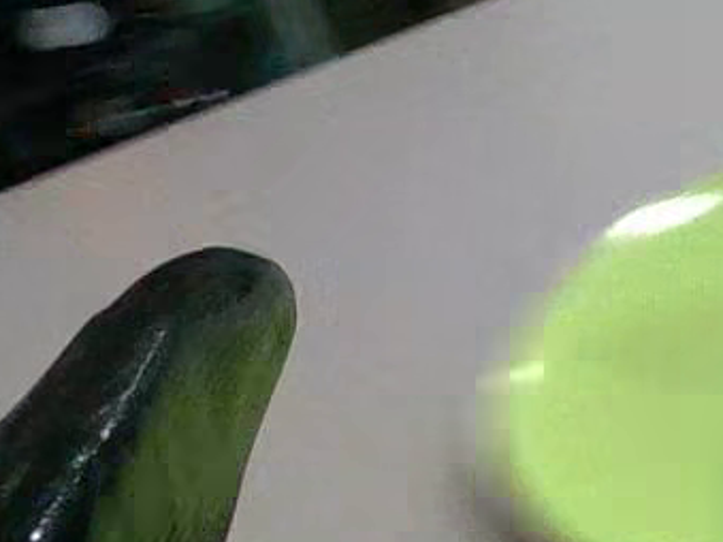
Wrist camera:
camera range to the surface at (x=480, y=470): 27.1 centimeters.
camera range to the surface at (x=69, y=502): 6.3 centimeters.
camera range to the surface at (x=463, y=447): 28.2 centimeters.
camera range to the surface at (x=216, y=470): 8.6 centimeters.
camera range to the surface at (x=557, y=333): 30.1 centimeters.
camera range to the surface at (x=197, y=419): 8.0 centimeters.
